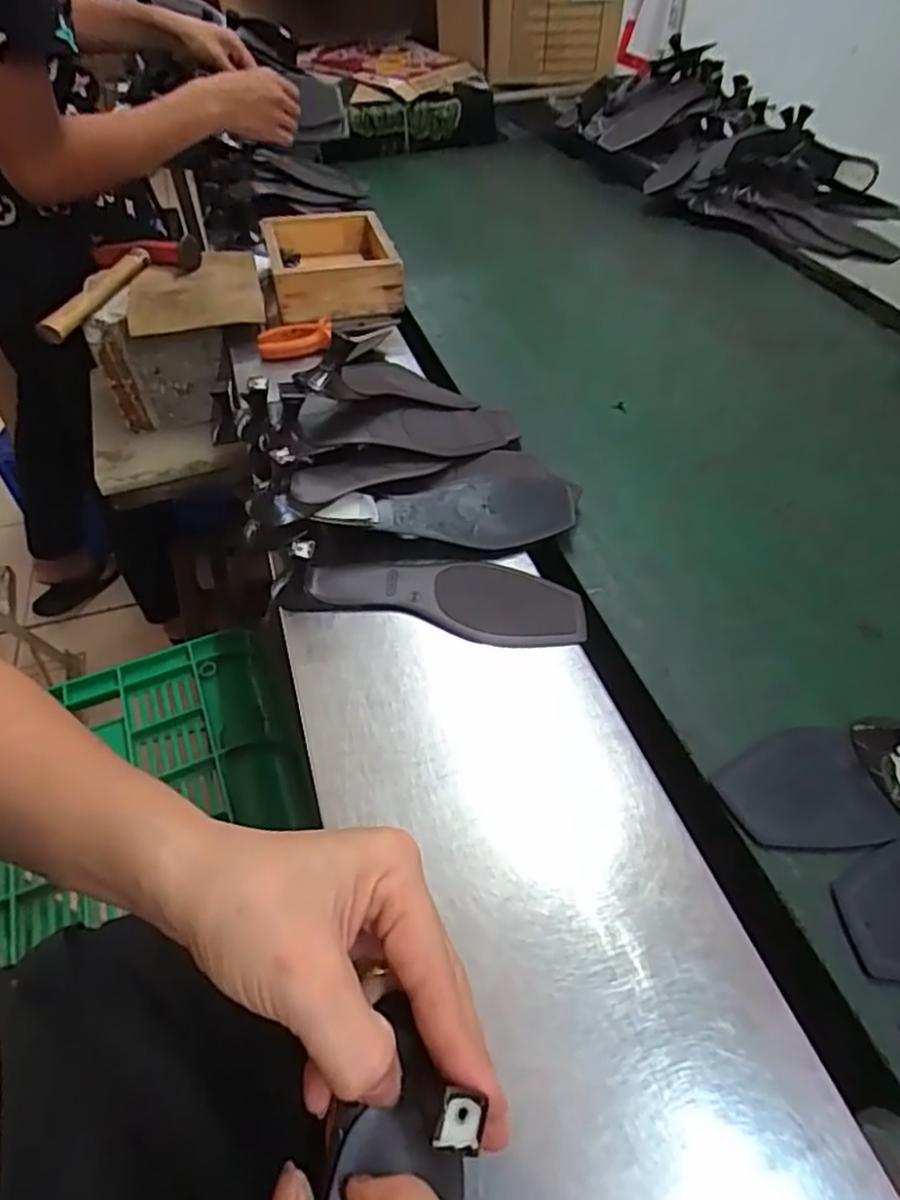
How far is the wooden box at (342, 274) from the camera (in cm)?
82.9
